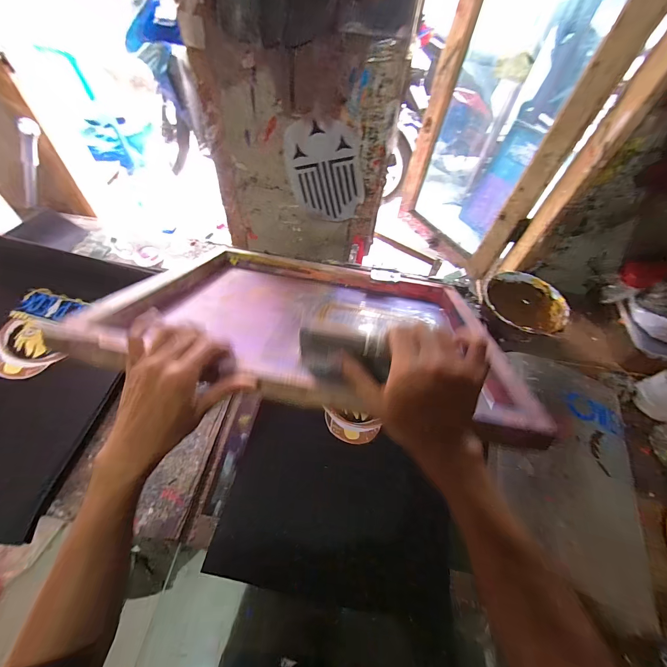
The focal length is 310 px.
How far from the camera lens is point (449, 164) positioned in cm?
242.0

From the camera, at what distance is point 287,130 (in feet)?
2.070

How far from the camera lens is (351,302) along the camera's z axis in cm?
62.3

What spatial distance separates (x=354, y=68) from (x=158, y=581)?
0.862m

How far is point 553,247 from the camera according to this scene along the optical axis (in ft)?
2.529

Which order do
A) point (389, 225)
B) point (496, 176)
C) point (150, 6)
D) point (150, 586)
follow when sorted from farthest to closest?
point (496, 176) > point (150, 6) > point (389, 225) > point (150, 586)

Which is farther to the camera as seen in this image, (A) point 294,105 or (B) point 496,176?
(B) point 496,176

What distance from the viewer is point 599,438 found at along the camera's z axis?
0.489 meters

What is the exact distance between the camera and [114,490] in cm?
27.2

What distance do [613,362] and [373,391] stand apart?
0.686 meters

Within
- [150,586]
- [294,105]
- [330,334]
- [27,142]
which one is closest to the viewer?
[330,334]

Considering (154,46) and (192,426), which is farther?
(154,46)

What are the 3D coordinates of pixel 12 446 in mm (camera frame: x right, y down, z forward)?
(-673, 236, 620)

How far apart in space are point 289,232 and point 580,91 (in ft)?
2.166

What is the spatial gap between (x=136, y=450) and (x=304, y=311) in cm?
34.2

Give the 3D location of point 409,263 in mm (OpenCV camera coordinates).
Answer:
(245, -228, 1006)

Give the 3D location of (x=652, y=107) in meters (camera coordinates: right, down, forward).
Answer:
(0.515, -0.365, 0.516)

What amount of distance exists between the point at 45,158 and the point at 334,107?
0.705m

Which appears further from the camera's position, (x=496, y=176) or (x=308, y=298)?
(x=496, y=176)

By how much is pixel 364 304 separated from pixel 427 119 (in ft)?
2.122

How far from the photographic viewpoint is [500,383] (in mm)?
384

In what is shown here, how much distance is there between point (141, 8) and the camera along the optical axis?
131.1 cm

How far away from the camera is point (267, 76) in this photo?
0.564 meters
